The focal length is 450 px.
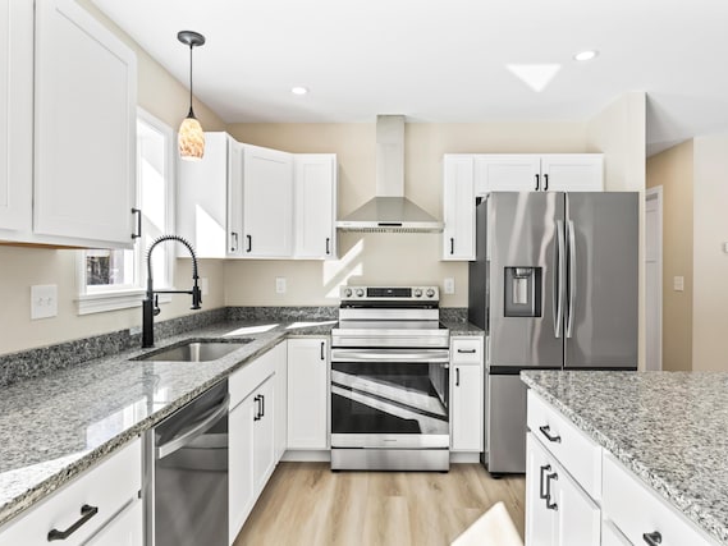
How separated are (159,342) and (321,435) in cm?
121

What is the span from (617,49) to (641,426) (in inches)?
84.2

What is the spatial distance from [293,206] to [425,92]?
4.05 ft

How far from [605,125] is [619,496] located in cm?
294

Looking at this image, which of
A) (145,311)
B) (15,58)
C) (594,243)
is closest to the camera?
(15,58)

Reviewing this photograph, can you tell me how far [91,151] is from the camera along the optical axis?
1.50m

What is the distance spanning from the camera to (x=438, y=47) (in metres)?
2.39

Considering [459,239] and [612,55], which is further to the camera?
[459,239]

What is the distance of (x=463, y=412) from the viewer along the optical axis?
2.93 metres

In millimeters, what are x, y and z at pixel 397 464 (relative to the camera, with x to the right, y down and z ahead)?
(217, 1242, 2886)

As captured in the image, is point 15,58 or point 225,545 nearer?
point 15,58

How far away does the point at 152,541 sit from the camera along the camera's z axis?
1.29m

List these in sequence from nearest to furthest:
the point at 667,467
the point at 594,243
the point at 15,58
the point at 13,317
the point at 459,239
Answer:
1. the point at 667,467
2. the point at 15,58
3. the point at 13,317
4. the point at 594,243
5. the point at 459,239

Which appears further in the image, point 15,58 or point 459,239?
point 459,239

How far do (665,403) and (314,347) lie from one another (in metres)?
2.07

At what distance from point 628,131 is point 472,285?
4.86 ft

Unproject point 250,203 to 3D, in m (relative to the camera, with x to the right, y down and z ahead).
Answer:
(-0.78, -0.47, 3.09)

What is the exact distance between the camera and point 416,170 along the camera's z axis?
3.61 m

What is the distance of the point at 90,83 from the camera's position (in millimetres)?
1495

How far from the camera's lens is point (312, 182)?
335 centimetres

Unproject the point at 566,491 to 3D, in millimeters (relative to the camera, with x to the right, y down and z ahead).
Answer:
(606, 655, 1320)

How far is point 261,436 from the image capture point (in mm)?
2423

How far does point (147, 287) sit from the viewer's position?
2269mm
